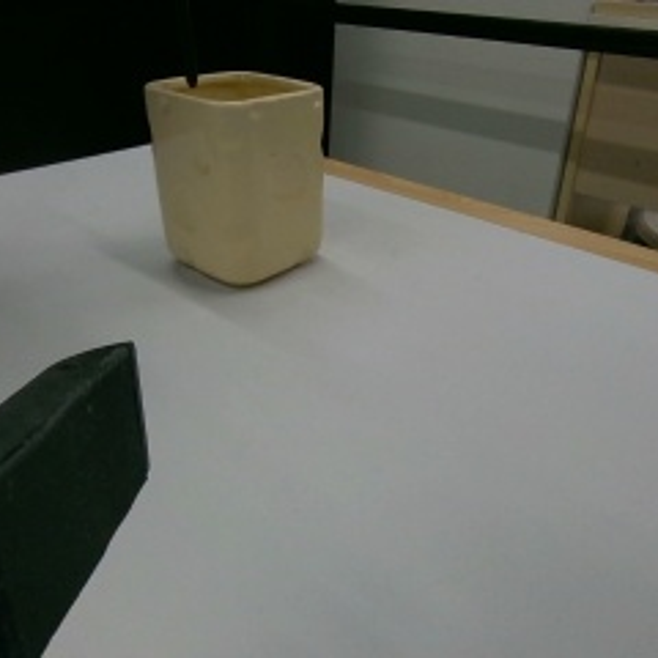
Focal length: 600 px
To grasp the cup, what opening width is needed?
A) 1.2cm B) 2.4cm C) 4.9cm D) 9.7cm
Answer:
D
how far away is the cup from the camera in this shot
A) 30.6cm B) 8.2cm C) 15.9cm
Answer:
A
